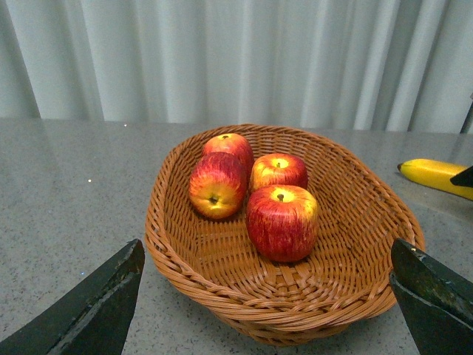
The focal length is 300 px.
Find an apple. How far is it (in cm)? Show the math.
Pixel: (281, 211)
Edge pixels: (282, 185), (282, 261)
Size in pixels = 261 - 185 = 76 px
True size ≈ 7.1 cm
Depth = focal length × true size / size in pixels = 300 × 7.1 / 76 = 28.0 cm
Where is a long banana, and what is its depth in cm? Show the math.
Pixel: (434, 174)
Edge pixels: (433, 188), (441, 162)
Size in pixels = √((441 - 433)² + (188 - 162)²) = 27 px
True size ≈ 4.0 cm
Depth = focal length × true size / size in pixels = 300 × 4.0 / 27 = 44.4 cm
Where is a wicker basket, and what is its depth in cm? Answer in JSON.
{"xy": [281, 305], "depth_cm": 17.7}
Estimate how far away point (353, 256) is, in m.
0.290
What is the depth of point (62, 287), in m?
0.268
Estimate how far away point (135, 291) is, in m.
0.092
